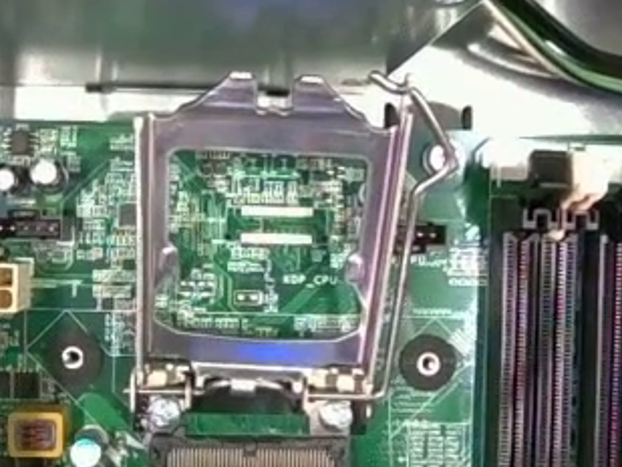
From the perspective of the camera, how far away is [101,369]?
0.164m

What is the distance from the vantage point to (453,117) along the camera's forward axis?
18.3cm

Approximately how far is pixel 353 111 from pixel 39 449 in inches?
3.61

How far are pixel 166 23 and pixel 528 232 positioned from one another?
9.0cm

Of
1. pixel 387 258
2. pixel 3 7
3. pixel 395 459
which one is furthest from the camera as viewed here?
pixel 395 459

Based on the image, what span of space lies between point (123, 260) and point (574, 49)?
102 mm

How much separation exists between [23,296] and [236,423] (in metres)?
0.052

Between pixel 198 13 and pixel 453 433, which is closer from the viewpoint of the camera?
pixel 198 13

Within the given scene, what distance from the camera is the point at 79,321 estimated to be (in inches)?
6.43

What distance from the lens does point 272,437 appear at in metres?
0.167

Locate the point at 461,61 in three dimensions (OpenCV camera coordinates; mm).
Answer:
(33, -38, 183)

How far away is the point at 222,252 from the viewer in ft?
0.549

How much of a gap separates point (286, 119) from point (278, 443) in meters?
0.069

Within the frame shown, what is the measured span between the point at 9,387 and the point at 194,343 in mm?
41

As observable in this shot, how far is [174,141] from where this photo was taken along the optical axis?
141mm

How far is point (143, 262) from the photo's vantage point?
0.151 m

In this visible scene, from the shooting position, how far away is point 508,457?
17.2cm

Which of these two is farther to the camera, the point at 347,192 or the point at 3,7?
the point at 347,192

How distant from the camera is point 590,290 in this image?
173 mm

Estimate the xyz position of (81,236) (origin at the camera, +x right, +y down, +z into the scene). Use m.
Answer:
(-0.048, 0.001, 0.163)

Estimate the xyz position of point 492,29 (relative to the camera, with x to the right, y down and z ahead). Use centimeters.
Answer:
(4.0, -4.5, 18.2)

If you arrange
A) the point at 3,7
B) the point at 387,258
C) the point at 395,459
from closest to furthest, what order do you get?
the point at 3,7 → the point at 387,258 → the point at 395,459
